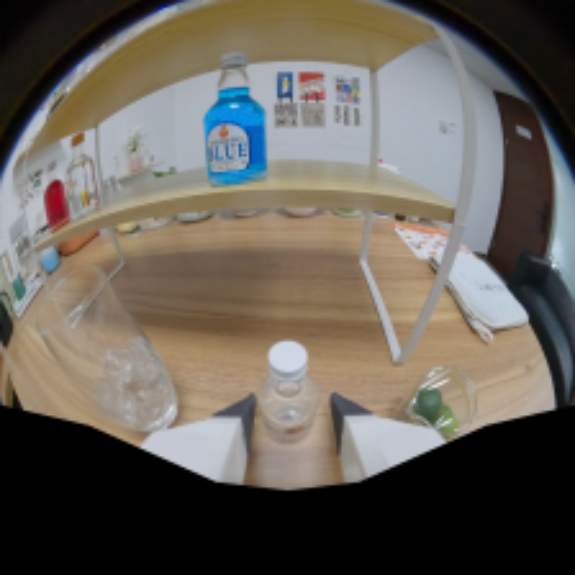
### At what distance from the camera does the small white-capped bottle at (x=286, y=388) appear?
[A] 0.103 meters
[B] 0.326 meters
[C] 0.184 meters
A

### Give me the depth of the point at (x=288, y=183).
[A] 0.084 meters
[B] 0.059 meters
[C] 0.120 meters
C

### If you measured straight from the wooden table at (x=257, y=301) to the small white-capped bottle at (x=286, y=388) with a ruler, what would you get?
[A] 0.095 meters
[B] 0.048 meters
[C] 0.186 meters
[D] 0.366 meters
C

